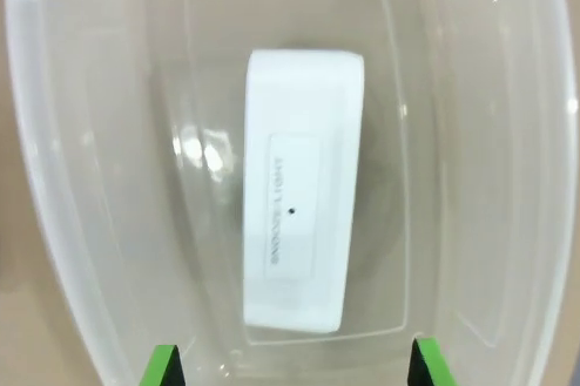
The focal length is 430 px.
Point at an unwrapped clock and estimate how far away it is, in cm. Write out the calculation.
Pixel: (299, 218)
Edge pixels: (243, 186), (354, 193)
Span in the image = √((354 - 243)² + (193 - 186)²) = 111 px
Actual span ≈ 4.7 cm
Depth = focal length · actual span / span in the image = 430 · 4.7 / 111 = 18.2 cm
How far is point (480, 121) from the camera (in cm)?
21.4
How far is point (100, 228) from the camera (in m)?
0.182
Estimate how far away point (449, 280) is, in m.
0.267
